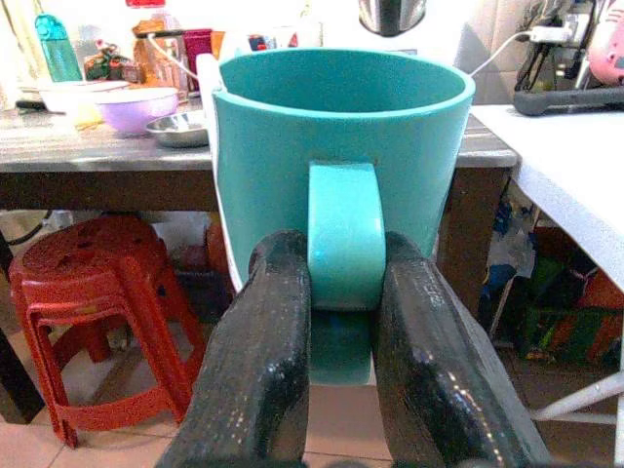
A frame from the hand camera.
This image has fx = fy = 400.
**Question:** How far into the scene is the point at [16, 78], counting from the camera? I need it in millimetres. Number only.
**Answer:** 1208

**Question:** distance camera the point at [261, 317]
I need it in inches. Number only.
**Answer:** 2.4

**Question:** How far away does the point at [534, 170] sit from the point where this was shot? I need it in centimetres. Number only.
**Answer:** 46.0

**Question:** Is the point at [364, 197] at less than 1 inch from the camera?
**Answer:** no

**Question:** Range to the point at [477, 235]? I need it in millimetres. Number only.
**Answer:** 557

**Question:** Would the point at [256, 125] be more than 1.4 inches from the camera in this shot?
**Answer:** yes

